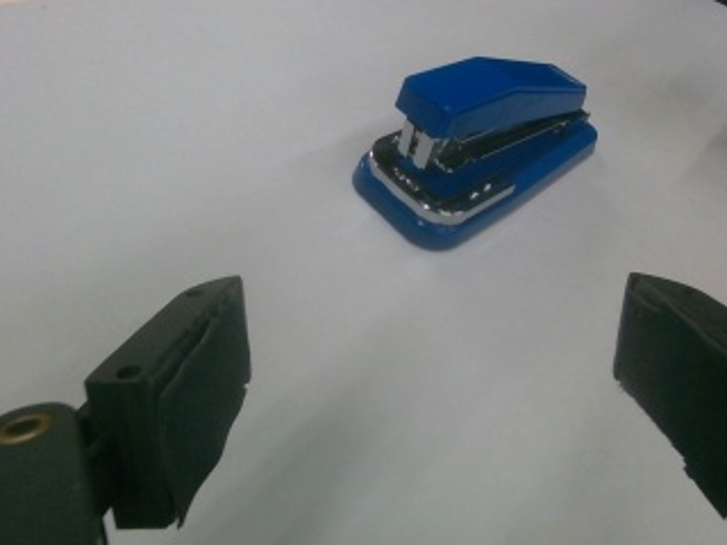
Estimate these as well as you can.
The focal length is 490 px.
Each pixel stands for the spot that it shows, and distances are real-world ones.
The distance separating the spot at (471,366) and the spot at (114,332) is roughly 12 cm.
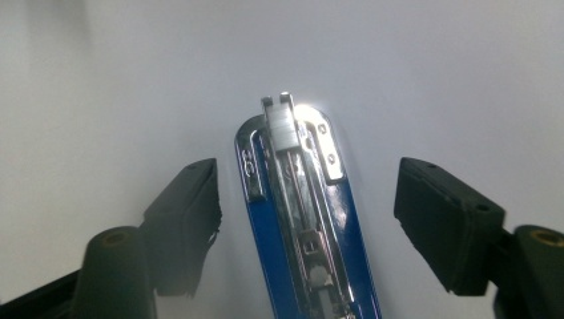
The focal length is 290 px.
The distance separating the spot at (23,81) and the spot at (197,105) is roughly 13 cm.
